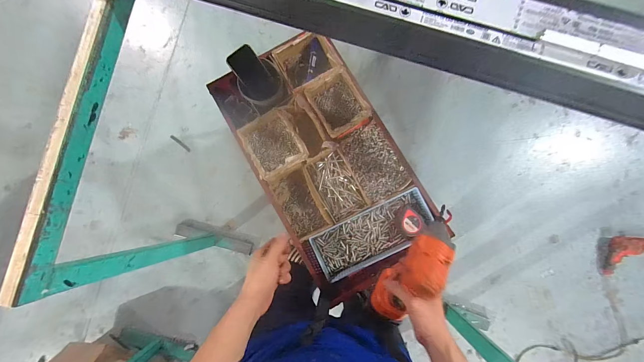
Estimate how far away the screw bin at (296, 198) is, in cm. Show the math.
Edges: (284, 176), (315, 232)
True span ≈ 16.8 cm
Span in the image = √((315 - 284)² + (232 - 176)²) = 64 px
Focal length ≈ 280 px
Distance = focal length × true span / span in the image = 280 × 16.8 / 64 = 73.5 cm
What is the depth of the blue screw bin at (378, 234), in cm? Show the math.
Edges: (318, 262), (428, 208)
True span ≈ 31.1 cm
Span in the image = √((428 - 318)² + (262 - 208)²) = 123 px
Distance = focal length × true span / span in the image = 280 × 31.1 / 123 = 70.8 cm
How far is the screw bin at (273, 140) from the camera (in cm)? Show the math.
Edges: (258, 117), (287, 174)
True span ≈ 16.8 cm
Span in the image = √((287 - 258)² + (174 - 117)²) = 64 px
Distance = focal length × true span / span in the image = 280 × 16.8 / 64 = 73.5 cm
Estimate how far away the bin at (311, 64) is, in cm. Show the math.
Edges: (281, 72), (333, 44)
True span ≈ 16.0 cm
Span in the image = √((333 - 281)² + (72 - 44)²) = 59 px
Distance = focal length × true span / span in the image = 280 × 16.0 / 59 = 75.9 cm
